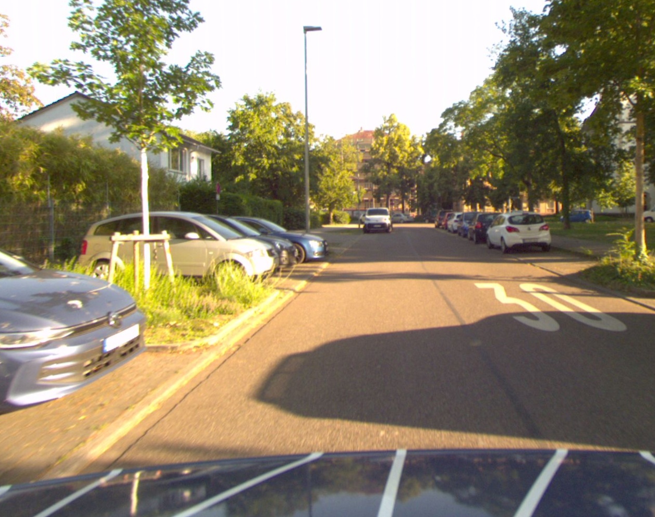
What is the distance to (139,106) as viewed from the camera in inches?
312

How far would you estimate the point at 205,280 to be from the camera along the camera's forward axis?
9.71m

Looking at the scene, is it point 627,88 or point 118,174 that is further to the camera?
point 118,174

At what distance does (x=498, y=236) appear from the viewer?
1689 centimetres

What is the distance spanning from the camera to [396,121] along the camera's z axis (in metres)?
71.9

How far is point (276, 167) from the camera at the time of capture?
4157 cm

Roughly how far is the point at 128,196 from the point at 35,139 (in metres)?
4.76

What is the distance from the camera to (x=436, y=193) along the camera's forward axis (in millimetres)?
65809

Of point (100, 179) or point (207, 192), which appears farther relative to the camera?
point (207, 192)

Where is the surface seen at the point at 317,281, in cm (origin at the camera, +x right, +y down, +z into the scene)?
(-11, 54, 1193)

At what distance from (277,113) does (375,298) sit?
4057 cm

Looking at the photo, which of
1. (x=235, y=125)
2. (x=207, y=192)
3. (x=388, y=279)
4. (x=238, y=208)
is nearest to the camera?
(x=388, y=279)

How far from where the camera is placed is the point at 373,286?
10.7 metres

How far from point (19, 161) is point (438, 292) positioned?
9.82 meters

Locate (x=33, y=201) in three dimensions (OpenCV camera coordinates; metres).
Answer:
(-6.94, -1.47, 12.78)

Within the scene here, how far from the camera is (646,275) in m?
8.43

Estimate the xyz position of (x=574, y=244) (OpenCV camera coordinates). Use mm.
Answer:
(9845, -495, 17437)

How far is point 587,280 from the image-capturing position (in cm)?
988

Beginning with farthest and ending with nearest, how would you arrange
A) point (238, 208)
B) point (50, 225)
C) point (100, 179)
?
point (238, 208)
point (100, 179)
point (50, 225)

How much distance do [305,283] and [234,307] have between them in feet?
12.9

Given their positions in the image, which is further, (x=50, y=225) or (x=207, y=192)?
(x=207, y=192)

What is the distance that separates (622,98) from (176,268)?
9161mm

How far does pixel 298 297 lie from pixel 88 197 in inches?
343
